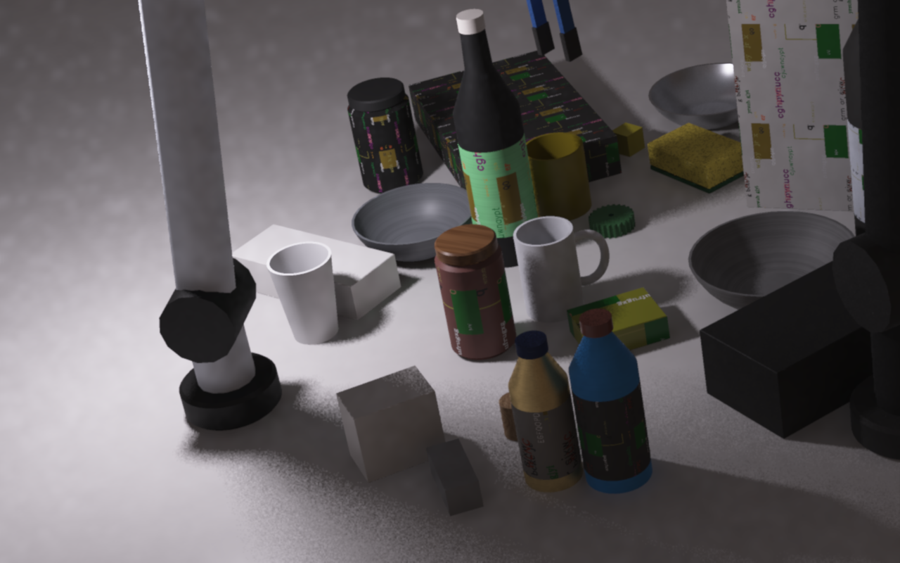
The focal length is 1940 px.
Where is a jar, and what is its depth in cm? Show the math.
Location: (474, 292)
Edge pixels: (462, 225), (488, 358)
Span in the image = sqrt((488 - 462)^2 + (358 - 225)^2) = 136 px
Actual span ≈ 14.5 cm
Distance from the camera = focal length * actual span / span in the image = 1940 * 14.5 / 136 = 206.8 cm
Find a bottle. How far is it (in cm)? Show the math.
Location: (543, 416)
Edge pixels: (513, 416), (572, 406)
Span in the image = sqrt((572 - 513)^2 + (416 - 406)^2) = 60 px
Actual span ≈ 5.7 cm
Distance from the camera = focal length * actual span / span in the image = 1940 * 5.7 / 60 = 184.3 cm
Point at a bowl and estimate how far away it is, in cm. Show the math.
Location: (411, 219)
Edge pixels: (355, 233), (470, 212)
Span in the image = sqrt((470 - 355)^2 + (233 - 212)^2) = 117 px
Actual span ≈ 14.0 cm
Distance from the camera = focal length * actual span / span in the image = 1940 * 14.0 / 117 = 232.1 cm
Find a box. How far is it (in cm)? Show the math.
Location: (787, 355)
Edge pixels: (755, 300), (818, 418)
Span in the image = sqrt((818 - 755)^2 + (418 - 300)^2) = 134 px
Actual span ≈ 13.8 cm
Distance from the camera = focal length * actual span / span in the image = 1940 * 13.8 / 134 = 199.8 cm
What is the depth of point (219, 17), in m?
3.089
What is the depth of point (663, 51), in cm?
269.1
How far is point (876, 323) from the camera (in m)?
1.746
